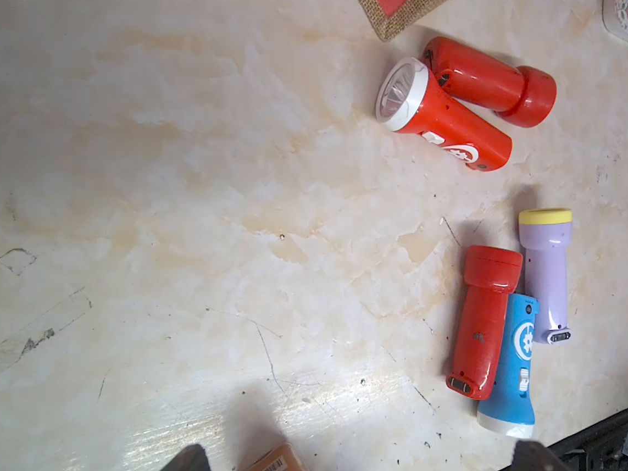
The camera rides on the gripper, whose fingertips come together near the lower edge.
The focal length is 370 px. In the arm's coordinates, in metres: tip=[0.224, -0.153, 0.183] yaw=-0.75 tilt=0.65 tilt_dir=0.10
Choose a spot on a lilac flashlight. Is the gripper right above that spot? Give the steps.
Lilac flashlight: pixel (545, 227)
Spot straight below the gripper: (242, 342)
Offset right in the image ≈ 0.260 m
Offset up in the image ≈ 0.081 m
Image right, in the arm's axes = (cos(yaw), sin(yaw)) = (cos(-0.75), sin(-0.75)) = (0.732, -0.682)
Image up, in the arm's axes = (-sin(yaw), cos(yaw)) = (0.682, 0.732)
Move = offset right × image right + offset up × image up = 0.260 × (0.732, -0.682) + 0.081 × (0.682, 0.732) = (0.246, -0.118) m
Target = tip + move = (0.224, -0.153) + (0.246, -0.118) = (0.470, -0.271) m
Length of the move = √(0.246² + (-0.118)²) = 0.273 m
Lined up (within 0.02 m)? 0.273 ≥ 0.02, so no
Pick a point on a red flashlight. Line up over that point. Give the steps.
Red flashlight: pixel (490, 270)
Spot straight below the gripper: (242, 342)
Offset right in the image ≈ 0.193 m
Offset up in the image ≈ 0.045 m
Image right, in the arm's axes = (cos(yaw), sin(yaw)) = (cos(-0.75), sin(-0.75)) = (0.732, -0.682)
Image up, in the arm's axes = (-sin(yaw), cos(yaw)) = (0.682, 0.732)
Move = offset right × image right + offset up × image up = 0.193 × (0.732, -0.682) + 0.045 × (0.682, 0.732) = (0.172, -0.099) m
Target = tip + move = (0.224, -0.153) + (0.172, -0.099) = (0.396, -0.252) m
Length of the move = √(0.172² + (-0.099)²) = 0.198 m
Already lined up (within 0.02 m)? 0.198 ≥ 0.02, so no
